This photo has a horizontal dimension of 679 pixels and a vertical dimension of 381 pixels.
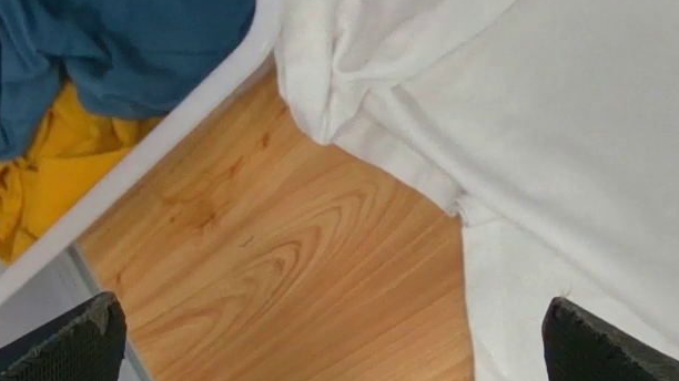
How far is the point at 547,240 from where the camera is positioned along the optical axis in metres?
0.38

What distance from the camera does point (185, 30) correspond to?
436 millimetres

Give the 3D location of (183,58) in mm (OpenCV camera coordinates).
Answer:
(-93, -78, 433)

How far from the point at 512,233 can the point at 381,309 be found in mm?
90

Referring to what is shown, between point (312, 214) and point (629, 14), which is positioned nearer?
point (629, 14)

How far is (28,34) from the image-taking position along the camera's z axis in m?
0.42

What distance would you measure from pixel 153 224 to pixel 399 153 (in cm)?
18.6

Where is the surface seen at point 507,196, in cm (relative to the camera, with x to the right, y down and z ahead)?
(8.9, 0.4, 38.4)

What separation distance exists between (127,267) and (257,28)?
0.25 m

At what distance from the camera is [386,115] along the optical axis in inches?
16.21

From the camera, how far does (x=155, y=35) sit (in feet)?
1.44

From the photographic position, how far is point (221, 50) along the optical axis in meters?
0.43

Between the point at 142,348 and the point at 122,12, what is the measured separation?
229 millimetres

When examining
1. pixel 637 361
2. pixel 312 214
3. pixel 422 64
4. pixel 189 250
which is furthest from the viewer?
pixel 189 250

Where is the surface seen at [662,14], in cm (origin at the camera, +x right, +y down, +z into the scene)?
(15.3, -8.3, 34.5)

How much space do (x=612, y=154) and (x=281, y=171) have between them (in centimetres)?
19.2

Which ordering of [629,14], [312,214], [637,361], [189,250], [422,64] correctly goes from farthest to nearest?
[189,250] > [312,214] > [422,64] > [629,14] > [637,361]

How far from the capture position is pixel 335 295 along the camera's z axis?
43.3 cm

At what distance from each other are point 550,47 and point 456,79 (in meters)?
0.05

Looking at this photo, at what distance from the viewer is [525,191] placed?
0.38 meters

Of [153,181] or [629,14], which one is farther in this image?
[153,181]

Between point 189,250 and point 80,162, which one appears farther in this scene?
point 189,250

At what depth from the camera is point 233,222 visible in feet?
1.52
